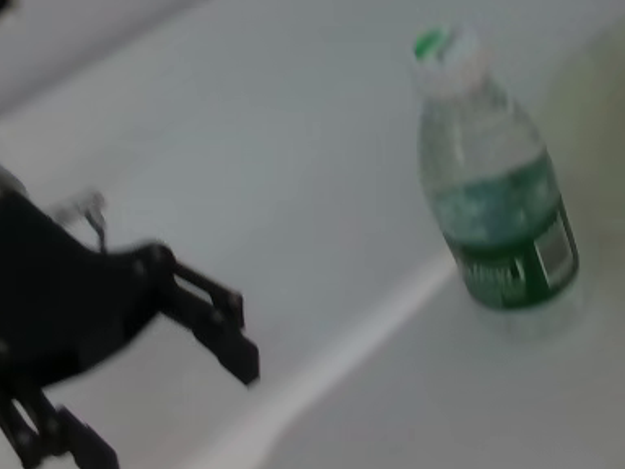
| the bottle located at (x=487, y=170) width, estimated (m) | 0.057 |
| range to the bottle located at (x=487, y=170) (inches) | 16.7 |
